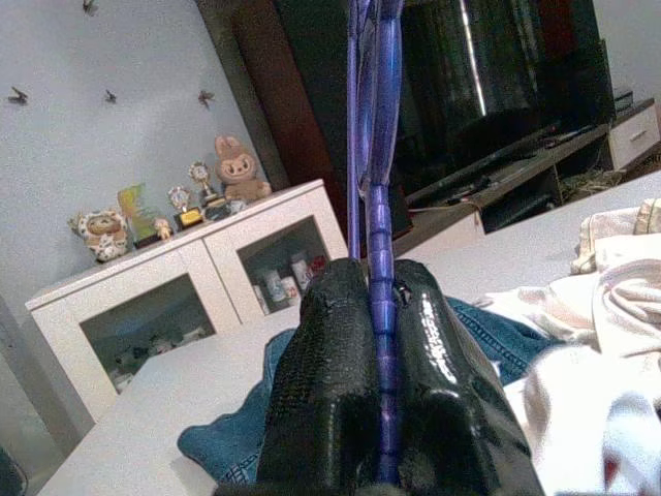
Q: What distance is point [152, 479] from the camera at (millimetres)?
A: 434 mm.
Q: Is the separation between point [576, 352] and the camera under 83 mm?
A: No.
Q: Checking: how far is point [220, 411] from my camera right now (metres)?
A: 0.517 m.
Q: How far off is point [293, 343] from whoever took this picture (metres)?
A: 0.069 m.
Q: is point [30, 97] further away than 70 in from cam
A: No.
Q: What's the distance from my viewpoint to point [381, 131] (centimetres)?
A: 8.3 cm.
